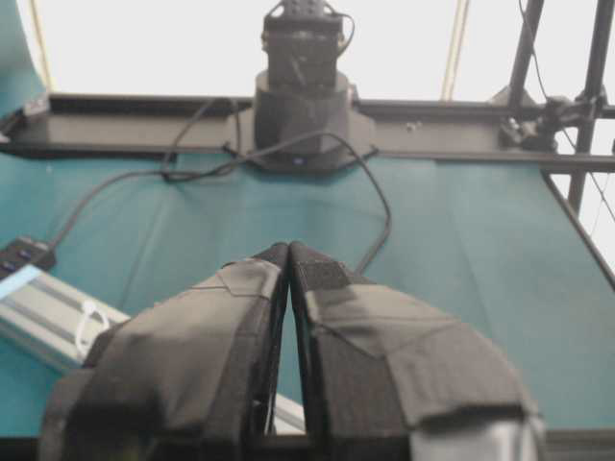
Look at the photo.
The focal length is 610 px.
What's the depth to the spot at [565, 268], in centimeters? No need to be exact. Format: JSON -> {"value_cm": 62}
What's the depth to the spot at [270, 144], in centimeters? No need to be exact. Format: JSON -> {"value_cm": 79}
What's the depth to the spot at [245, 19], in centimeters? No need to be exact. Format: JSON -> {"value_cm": 137}
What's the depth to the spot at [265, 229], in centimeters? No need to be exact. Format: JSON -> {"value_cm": 66}
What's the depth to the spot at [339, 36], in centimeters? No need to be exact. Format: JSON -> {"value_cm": 73}
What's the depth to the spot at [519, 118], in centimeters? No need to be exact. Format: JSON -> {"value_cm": 93}
